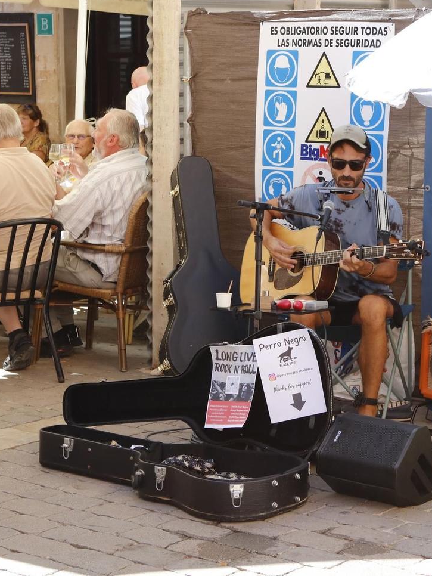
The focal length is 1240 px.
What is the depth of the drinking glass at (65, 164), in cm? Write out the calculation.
Opposite edges: (63, 143), (68, 188)
Real span ≈ 29.8 cm
Apparent span = √((68 − 63)² + (188 − 143)²) = 45 px
Distance from the camera = focal length × real span ÷ apparent span = 1240 × 29.8 ÷ 45 = 821.2 cm
